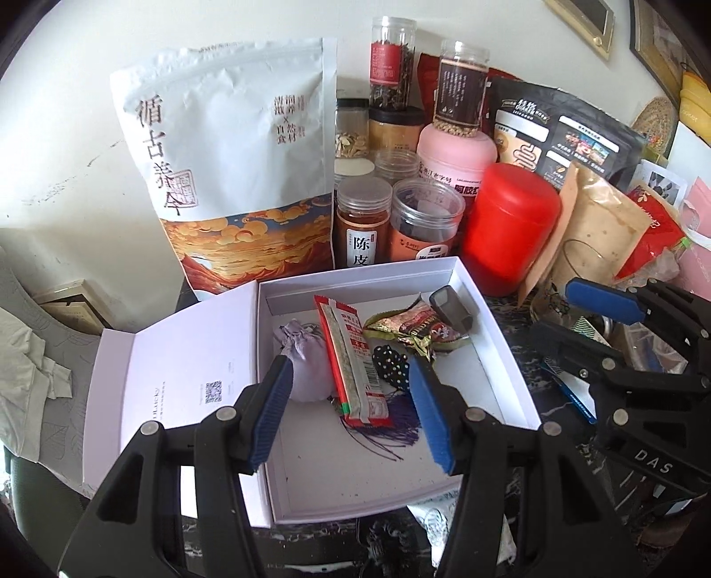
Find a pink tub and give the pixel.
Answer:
(458, 156)

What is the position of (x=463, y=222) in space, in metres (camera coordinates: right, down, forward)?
(0.146, -0.084, 0.330)

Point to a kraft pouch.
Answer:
[596,231]

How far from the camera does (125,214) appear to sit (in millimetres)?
389

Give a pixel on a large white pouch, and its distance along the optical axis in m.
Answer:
[231, 165], 0.194 m

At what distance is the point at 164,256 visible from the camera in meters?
0.483

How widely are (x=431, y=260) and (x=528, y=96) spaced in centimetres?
28.2

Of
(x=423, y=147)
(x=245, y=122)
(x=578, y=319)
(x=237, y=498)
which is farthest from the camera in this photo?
(x=423, y=147)

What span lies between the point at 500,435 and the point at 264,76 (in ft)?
0.809

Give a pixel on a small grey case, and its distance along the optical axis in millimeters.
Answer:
[451, 307], 264 millimeters

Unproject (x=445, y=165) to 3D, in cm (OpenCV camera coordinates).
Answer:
(11.3, -14.6, 29.5)

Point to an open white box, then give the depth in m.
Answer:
(502, 351), 0.228 m

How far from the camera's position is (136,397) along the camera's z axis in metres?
0.227

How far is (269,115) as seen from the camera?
6.89 inches

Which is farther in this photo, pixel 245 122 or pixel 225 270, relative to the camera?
pixel 225 270

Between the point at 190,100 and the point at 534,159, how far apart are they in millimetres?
392

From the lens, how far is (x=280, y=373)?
99mm

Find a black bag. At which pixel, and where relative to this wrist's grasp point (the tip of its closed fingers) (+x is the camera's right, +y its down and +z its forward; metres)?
(560, 129), offset (0.267, -0.234, 0.097)

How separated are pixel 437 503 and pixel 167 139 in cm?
37.3

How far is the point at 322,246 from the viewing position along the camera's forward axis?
0.958 feet

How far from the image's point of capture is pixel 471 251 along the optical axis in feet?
1.044

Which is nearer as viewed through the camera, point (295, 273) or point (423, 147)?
point (295, 273)

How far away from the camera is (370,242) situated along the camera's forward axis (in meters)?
0.302
